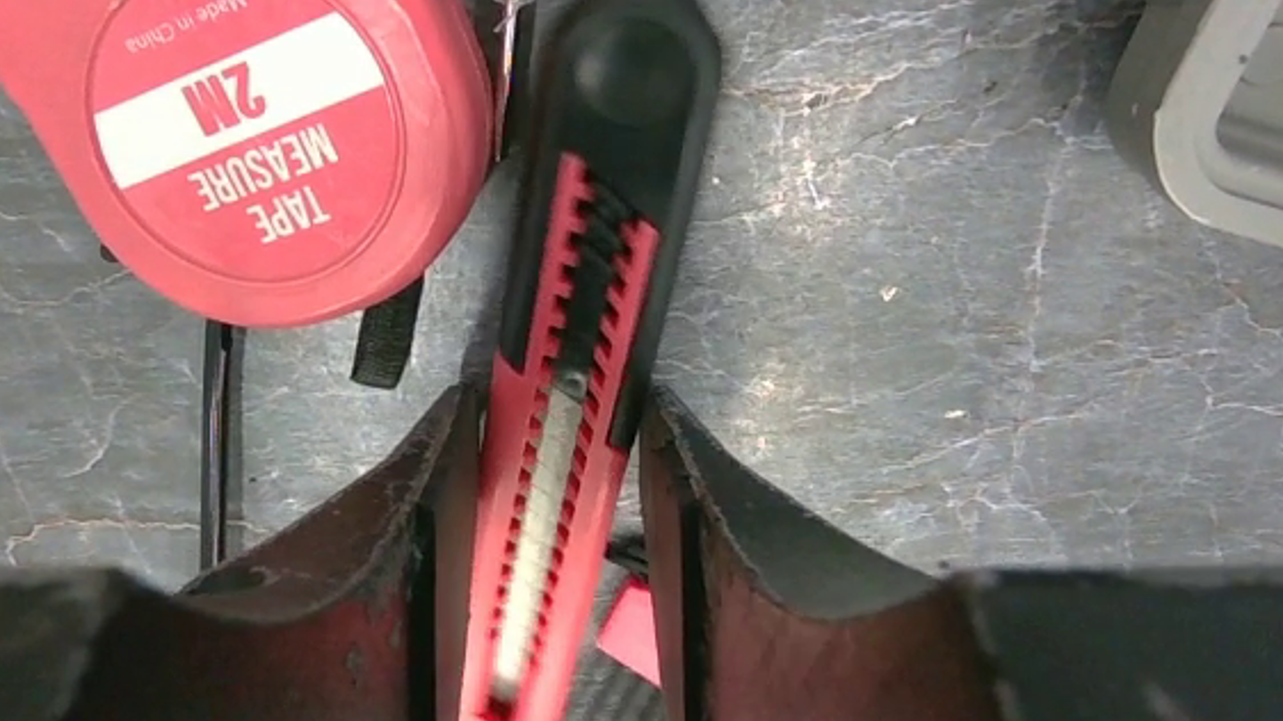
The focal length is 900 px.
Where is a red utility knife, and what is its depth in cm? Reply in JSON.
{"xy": [633, 60], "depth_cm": 11.8}
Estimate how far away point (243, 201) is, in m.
0.119
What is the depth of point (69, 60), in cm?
11.3
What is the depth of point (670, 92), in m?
0.119
